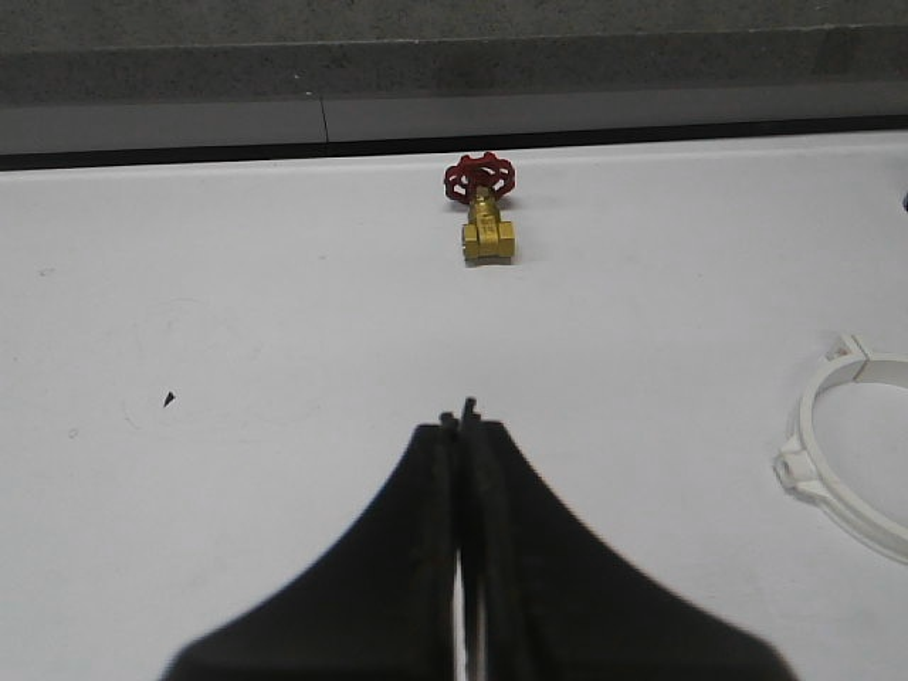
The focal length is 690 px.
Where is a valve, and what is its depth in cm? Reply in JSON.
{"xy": [480, 180], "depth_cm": 49.0}
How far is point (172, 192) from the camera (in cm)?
52.9
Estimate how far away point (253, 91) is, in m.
0.508
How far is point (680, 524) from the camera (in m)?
0.351
